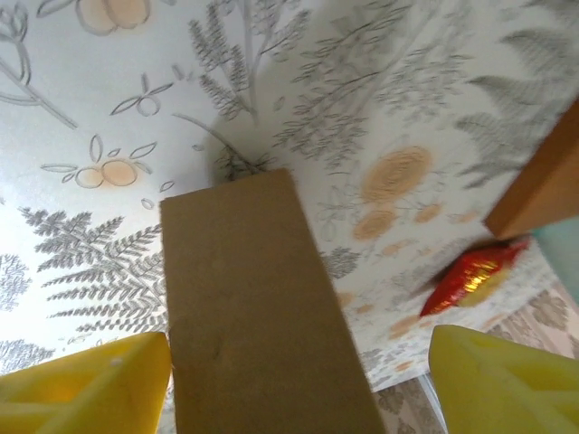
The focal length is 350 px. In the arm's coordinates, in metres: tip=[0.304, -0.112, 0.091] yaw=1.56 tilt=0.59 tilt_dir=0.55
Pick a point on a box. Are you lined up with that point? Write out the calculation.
Box: pixel (253, 298)
Going straight down, the gripper lands at: (299, 346)
Offset right in the image ≈ -0.008 m
Offset up in the image ≈ 0.004 m
Image right, in the arm's axes = (cos(yaw), sin(yaw)) = (cos(1.56), sin(1.56)) = (0.011, 1.000)
Image up, in the arm's axes = (-sin(yaw), cos(yaw)) = (-1.000, 0.011)
Move = offset right · image right + offset up · image up = -0.008 · (0.011, 1.000) + 0.004 · (-1.000, 0.011) = (-0.004, -0.008) m
Goal = tip + move = (0.304, -0.112) + (-0.004, -0.008) = (0.300, -0.120) m
Length of the move = √((-0.004)² + (-0.008)²) = 0.009 m
Lined up (within 0.02 m)? 0.009 < 0.02, so yes
